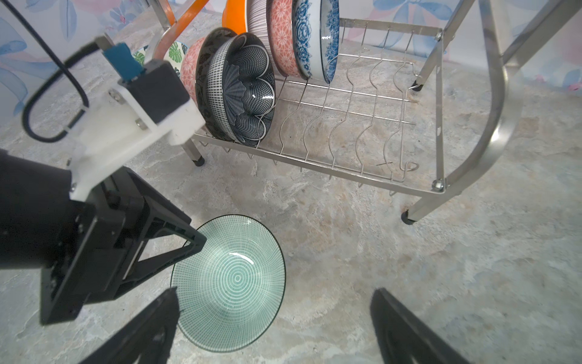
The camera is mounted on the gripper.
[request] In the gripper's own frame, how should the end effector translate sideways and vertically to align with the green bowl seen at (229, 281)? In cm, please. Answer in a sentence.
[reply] To line the gripper up with the green bowl seen at (229, 281) in its own frame, it should move 5.3 cm left and 12.4 cm down.
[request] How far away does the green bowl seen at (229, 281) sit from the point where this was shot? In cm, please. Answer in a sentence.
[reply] The camera is separated from the green bowl seen at (229, 281) by 24.6 cm.
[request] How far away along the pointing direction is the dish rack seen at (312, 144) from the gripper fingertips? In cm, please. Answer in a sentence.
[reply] For the fingertips to be even with the dish rack, the arm must advance 25.1 cm.
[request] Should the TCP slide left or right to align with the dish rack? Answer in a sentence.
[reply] The side of the gripper that the dish rack is on is the right.
